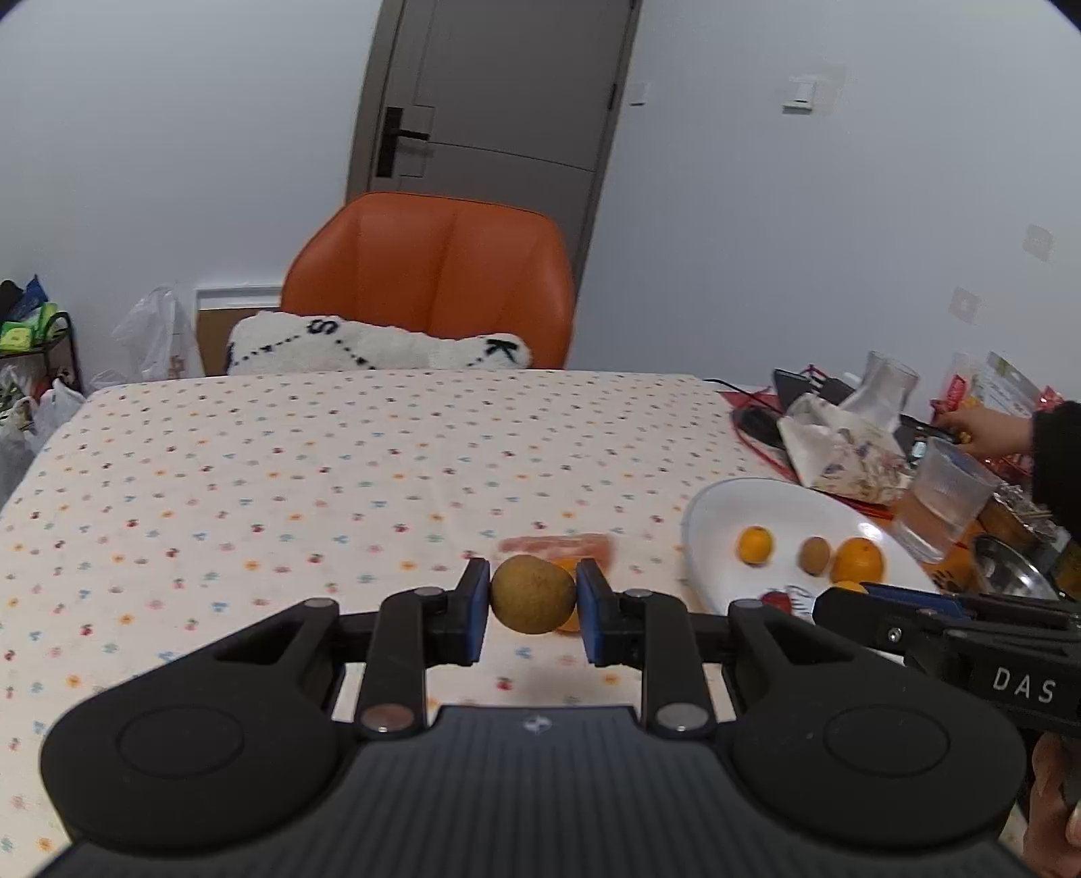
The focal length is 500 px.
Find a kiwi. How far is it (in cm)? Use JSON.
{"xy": [531, 589], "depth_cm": 13.7}
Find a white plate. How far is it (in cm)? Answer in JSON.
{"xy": [797, 513], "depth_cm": 34.4}
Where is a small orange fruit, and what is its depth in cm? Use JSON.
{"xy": [756, 541], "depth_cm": 30.6}
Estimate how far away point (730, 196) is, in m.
1.130
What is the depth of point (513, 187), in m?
1.561
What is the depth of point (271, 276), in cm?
140.9
